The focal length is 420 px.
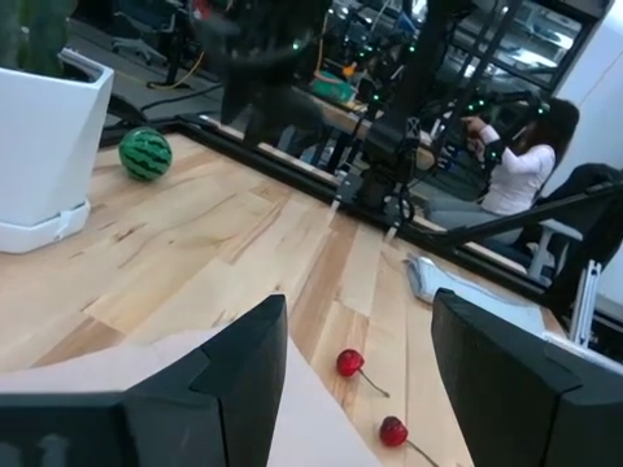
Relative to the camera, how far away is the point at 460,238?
72.3 centimetres

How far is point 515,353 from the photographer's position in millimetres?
70

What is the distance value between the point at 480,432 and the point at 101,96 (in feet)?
1.139

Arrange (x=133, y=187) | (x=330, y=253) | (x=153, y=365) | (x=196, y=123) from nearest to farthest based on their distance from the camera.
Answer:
(x=153, y=365) < (x=133, y=187) < (x=330, y=253) < (x=196, y=123)

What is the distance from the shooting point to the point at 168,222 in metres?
0.462

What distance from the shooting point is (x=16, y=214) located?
1.038ft

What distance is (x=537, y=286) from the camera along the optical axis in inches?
28.86

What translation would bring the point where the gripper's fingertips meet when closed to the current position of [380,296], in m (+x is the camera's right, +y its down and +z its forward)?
(0.073, 0.057, 0.403)

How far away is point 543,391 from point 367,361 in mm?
343

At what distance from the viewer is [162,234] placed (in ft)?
1.444

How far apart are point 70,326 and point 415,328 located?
1.133ft

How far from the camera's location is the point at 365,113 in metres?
2.137

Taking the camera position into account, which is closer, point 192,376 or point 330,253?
point 192,376

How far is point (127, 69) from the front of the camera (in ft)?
13.357

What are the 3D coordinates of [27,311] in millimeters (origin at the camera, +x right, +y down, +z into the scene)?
(-193, 54, 286)

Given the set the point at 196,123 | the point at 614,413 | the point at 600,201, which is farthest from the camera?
the point at 196,123

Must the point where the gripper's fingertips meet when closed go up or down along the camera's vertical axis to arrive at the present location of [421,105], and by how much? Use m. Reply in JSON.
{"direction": "up", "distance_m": 0.216}

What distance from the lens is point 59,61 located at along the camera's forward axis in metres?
0.319

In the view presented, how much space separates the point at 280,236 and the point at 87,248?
23.8cm

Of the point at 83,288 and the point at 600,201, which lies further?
the point at 600,201

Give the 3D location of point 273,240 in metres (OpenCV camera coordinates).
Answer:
(-0.048, 0.009, 0.527)

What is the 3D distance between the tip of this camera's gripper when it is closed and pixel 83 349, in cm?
24.1

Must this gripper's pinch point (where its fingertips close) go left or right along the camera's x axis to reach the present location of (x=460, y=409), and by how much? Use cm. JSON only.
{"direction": "right", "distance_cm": 2.0}

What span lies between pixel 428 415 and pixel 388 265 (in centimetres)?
27.4

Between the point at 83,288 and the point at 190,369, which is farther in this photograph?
the point at 83,288

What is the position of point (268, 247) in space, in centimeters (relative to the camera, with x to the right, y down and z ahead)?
(-5.2, 1.7, 50.8)

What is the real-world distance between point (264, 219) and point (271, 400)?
0.490m
